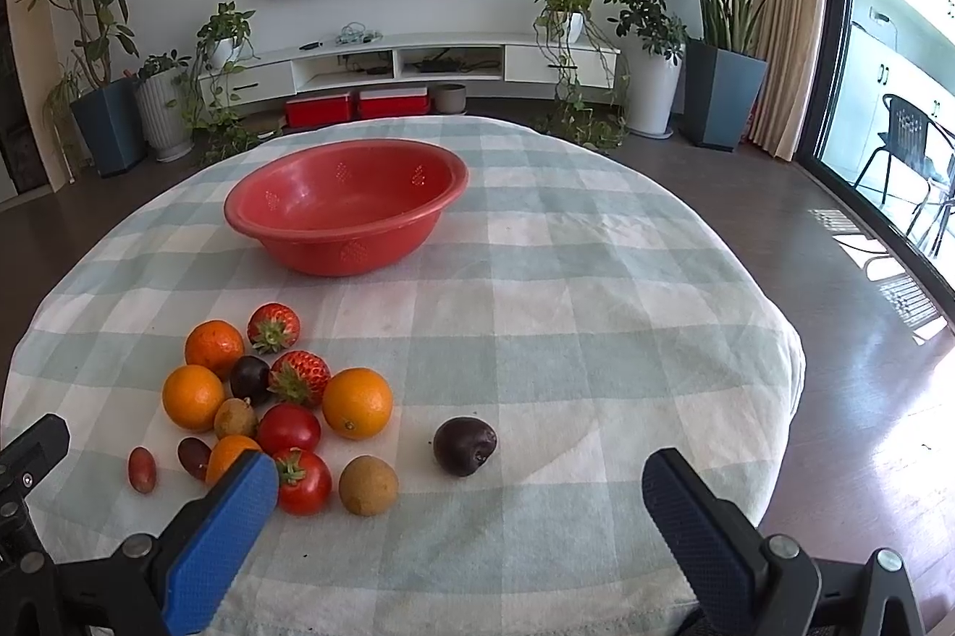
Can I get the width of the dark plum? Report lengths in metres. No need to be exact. 0.03
